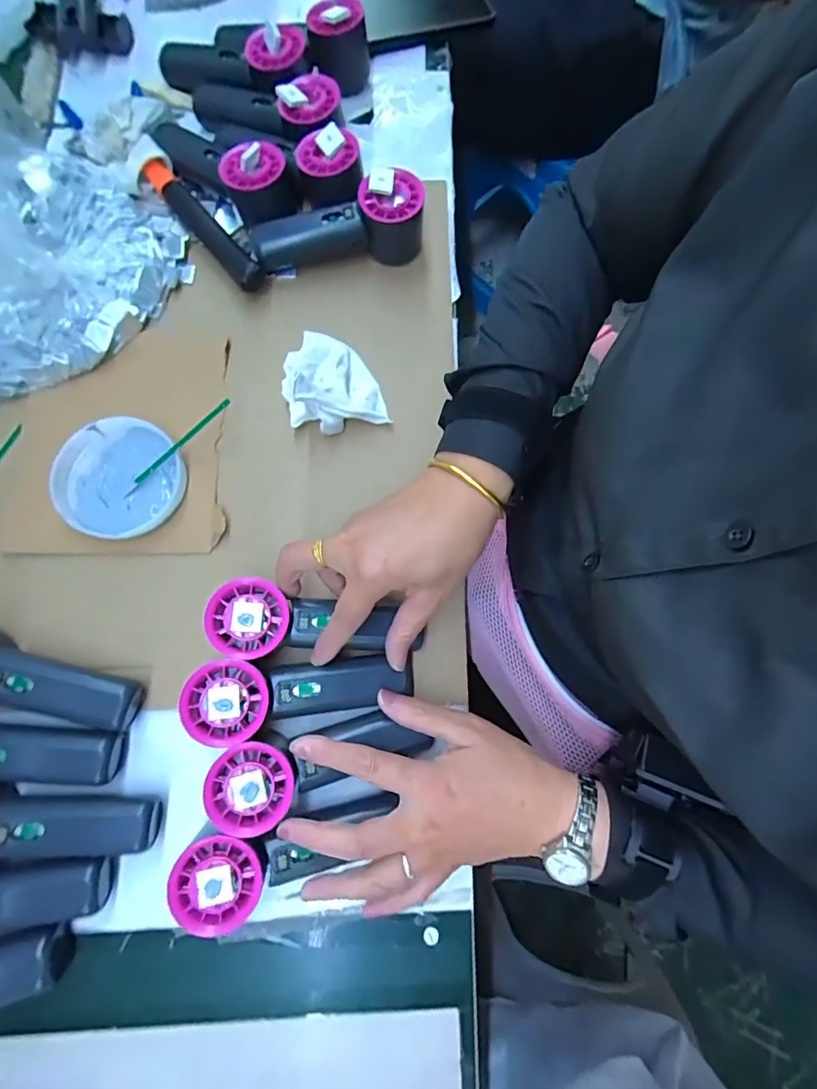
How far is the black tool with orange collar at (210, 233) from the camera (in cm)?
44.6
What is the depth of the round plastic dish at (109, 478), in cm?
39.3
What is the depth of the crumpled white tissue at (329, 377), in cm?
40.8
